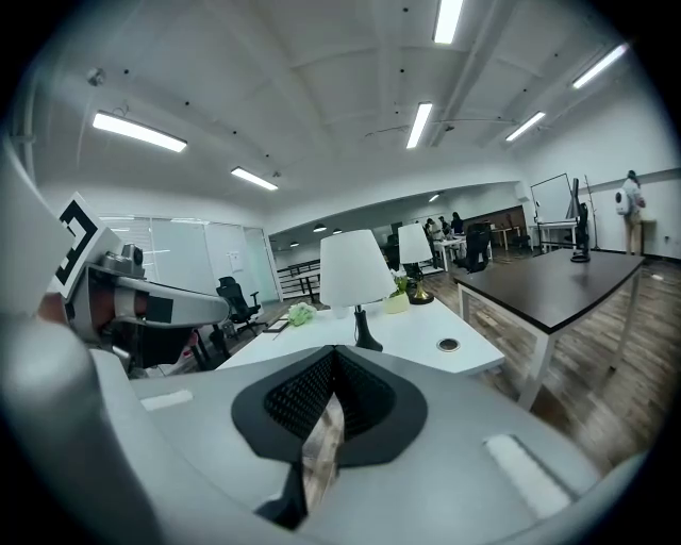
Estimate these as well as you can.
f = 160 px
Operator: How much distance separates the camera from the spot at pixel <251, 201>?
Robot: approx. 13.4 ft
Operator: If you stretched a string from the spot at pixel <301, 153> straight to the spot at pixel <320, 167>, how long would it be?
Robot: approx. 2.5 ft
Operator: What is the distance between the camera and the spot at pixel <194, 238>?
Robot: approx. 7.7 ft
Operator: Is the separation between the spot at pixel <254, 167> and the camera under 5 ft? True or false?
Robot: false
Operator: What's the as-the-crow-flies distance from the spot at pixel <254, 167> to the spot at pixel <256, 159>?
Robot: approx. 1.0 ft
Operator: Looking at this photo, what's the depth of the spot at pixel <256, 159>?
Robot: approx. 9.7 ft
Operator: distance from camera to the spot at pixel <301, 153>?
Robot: approx. 10.5 ft
